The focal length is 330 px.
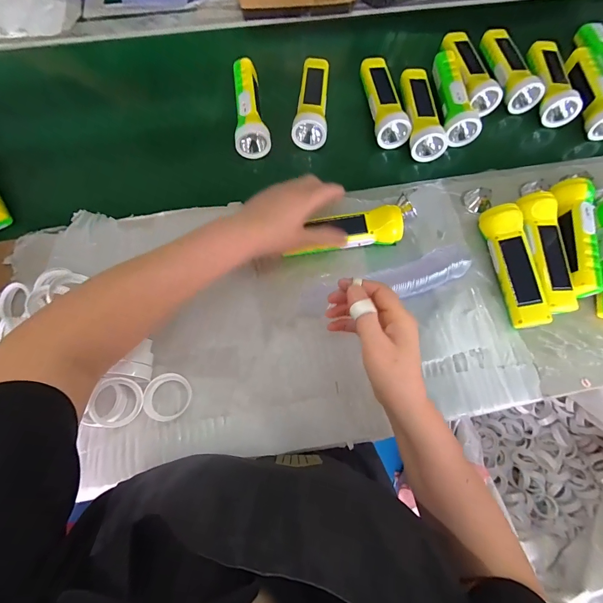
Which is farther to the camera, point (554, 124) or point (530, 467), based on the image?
point (530, 467)

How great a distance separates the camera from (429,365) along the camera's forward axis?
16.30 inches

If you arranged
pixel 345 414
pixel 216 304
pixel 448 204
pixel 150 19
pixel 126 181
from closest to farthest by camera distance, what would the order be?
pixel 345 414
pixel 216 304
pixel 448 204
pixel 150 19
pixel 126 181

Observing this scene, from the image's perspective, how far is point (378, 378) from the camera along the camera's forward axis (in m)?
0.307

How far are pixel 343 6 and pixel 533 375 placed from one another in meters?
0.634

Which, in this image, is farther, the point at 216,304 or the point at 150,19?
the point at 150,19

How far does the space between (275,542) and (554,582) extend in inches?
27.59

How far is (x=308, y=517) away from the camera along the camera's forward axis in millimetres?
242

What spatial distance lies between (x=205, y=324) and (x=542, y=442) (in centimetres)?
80.7

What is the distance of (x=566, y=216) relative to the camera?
0.432 meters

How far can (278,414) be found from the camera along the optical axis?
38.6 cm

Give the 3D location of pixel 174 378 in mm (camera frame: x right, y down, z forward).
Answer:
(-153, 93, 399)

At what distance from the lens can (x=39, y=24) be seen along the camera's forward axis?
55.1 centimetres

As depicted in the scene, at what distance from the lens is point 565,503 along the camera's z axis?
746 millimetres

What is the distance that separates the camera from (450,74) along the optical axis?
0.497 metres

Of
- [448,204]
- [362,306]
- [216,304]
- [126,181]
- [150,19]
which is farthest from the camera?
[126,181]

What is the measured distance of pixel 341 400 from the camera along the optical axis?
0.396 m

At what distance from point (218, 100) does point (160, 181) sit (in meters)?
0.221

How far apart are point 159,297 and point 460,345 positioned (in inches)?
14.18

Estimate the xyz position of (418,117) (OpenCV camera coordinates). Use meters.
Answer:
(0.171, -0.269, 0.484)

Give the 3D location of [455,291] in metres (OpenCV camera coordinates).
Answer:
(0.207, -0.013, 0.445)

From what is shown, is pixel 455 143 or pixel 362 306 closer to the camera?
pixel 362 306

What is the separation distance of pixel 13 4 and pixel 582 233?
94.7 centimetres
